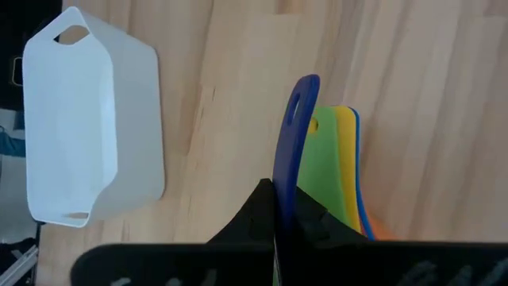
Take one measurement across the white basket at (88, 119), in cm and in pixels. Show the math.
True size ~ 15.4 cm
Edges: (24, 119), (160, 114)
Size in the image = sqrt((160 - 24)**2 + (119 - 114)**2) = 136 px
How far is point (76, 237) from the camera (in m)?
0.382
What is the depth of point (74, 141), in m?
0.325
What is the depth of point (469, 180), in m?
0.146
